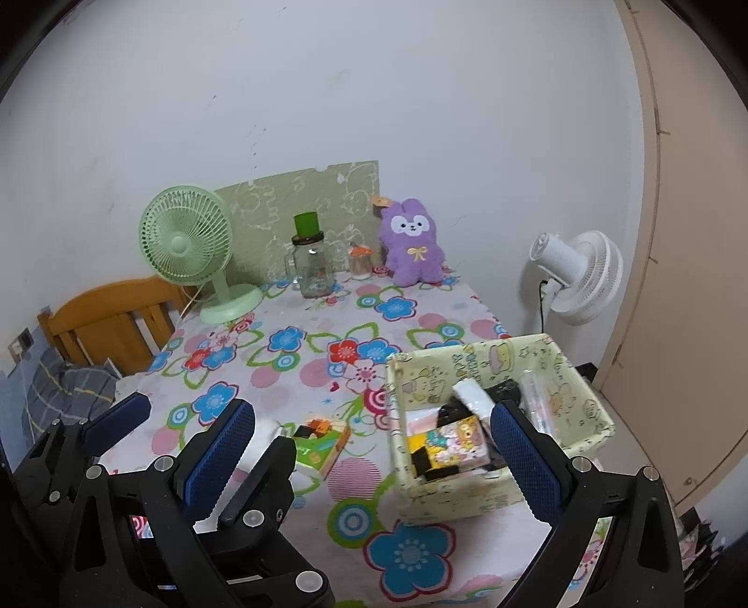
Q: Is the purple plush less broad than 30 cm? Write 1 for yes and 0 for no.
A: 1
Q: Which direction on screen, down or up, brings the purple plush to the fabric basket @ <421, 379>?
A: down
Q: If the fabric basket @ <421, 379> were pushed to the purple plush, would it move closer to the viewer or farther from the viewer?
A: farther
